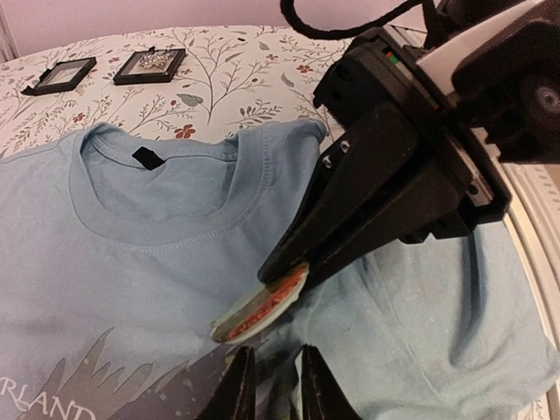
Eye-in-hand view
I wonder if the spot at pixel column 518, row 109 is further away from the camera than the spot at pixel column 273, row 102.
[A] Yes [B] No
B
I wonder if the spot at pixel column 228, row 225 is further away from the camera than the spot at pixel column 315, row 325.
[A] No [B] Yes
B
I wonder if the spot at pixel column 463, row 248 is further away from the camera than the spot at pixel column 521, row 316.
[A] Yes [B] No
A
Estimate how far the spot at pixel column 463, row 248 lies from the spot at pixel column 521, row 316 in the physical scene.
[A] 6.5 cm [B] 4.5 cm
A
Estimate the distance between the camera and the spot at pixel column 311, row 357.
[A] 22.7 cm [B] 8.2 cm [C] 13.6 cm
B
